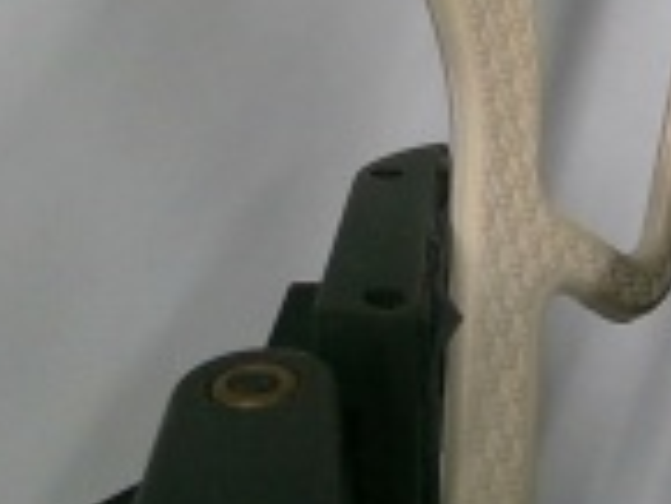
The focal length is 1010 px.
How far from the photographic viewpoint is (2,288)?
0.421 feet

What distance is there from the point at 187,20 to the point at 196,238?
0.030 metres

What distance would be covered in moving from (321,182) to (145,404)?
3.5 centimetres

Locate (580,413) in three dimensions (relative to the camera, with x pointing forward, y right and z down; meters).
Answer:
(0.129, 0.032, 0.021)

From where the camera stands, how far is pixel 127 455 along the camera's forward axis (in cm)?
12.5

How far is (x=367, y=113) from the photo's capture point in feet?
0.445

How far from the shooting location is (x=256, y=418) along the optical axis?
7.1cm

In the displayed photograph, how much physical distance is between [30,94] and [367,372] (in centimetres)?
7.5

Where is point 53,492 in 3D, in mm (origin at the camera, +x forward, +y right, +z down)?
(123, -32, 28)

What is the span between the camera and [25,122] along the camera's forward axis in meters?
0.133

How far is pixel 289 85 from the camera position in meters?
0.136

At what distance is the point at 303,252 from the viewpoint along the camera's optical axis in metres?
0.131

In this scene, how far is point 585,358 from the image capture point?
12.8cm

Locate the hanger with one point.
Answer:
(488,30)
